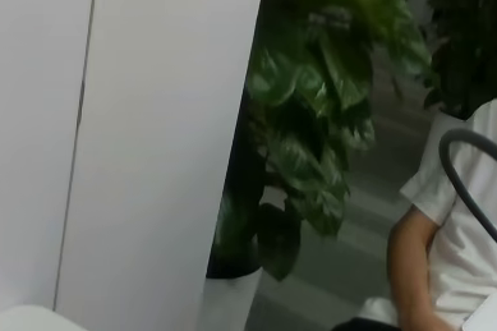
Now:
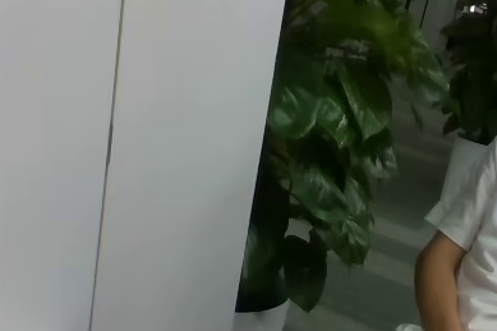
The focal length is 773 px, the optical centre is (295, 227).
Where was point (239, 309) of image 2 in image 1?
[210, 275]
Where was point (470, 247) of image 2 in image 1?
[443, 223]
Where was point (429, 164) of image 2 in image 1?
[409, 136]
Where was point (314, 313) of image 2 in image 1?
[286, 283]
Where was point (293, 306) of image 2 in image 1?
[265, 274]
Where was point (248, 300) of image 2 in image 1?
[220, 266]
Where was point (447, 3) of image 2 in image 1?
out of view
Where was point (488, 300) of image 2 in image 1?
[458, 277]
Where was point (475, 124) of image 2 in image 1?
[457, 99]
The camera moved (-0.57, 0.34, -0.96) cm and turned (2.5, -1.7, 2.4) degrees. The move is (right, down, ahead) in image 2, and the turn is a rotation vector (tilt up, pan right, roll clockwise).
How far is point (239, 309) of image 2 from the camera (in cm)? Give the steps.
Same point in image 1: (210, 275)
Lens distortion: small
Corrected for the turn = (210, 275) rotated by (-2.5, 1.7, -2.4) degrees = (236, 312)
Shift in x = 236 - 239 = -3 px, too small to triangulate
Estimated depth ≈ 143.9 cm
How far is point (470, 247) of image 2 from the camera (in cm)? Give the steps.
Same point in image 1: (443, 223)
Lens distortion: small
Corrected for the turn = (443, 223) rotated by (-2.5, 1.7, -2.4) degrees = (467, 250)
Shift in x = 467 - 470 = -3 px, too small to triangulate
Estimated depth ≈ 125.3 cm
